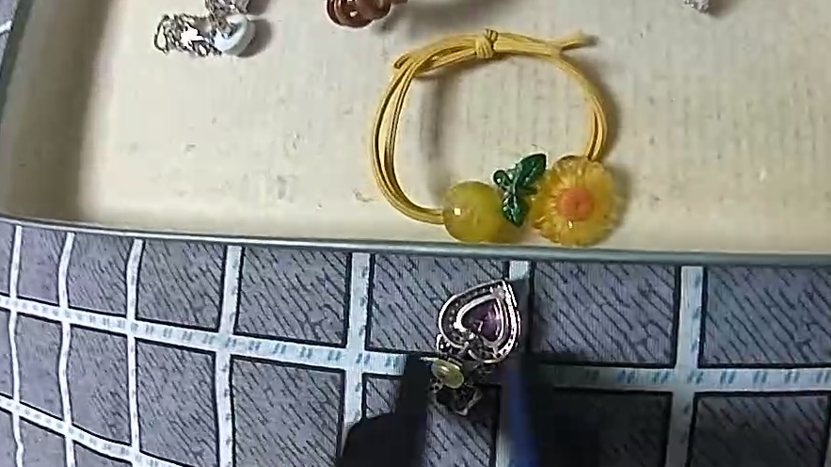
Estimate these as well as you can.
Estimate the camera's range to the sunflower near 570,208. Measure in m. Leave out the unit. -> 0.121
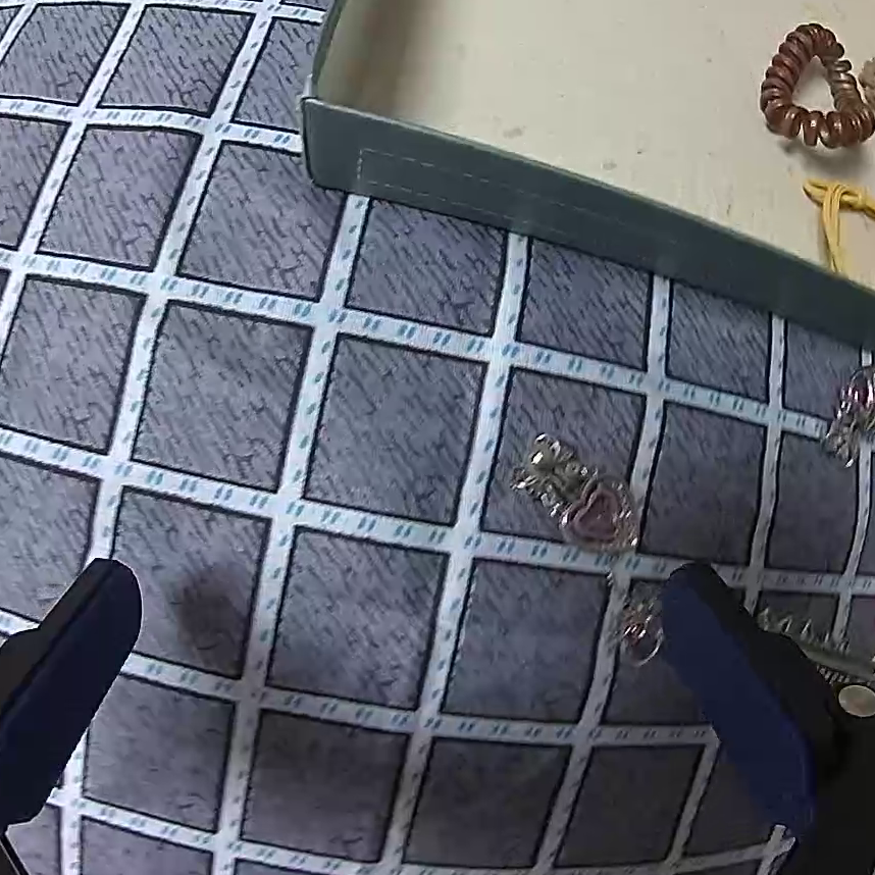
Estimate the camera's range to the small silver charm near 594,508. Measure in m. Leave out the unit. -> 0.140
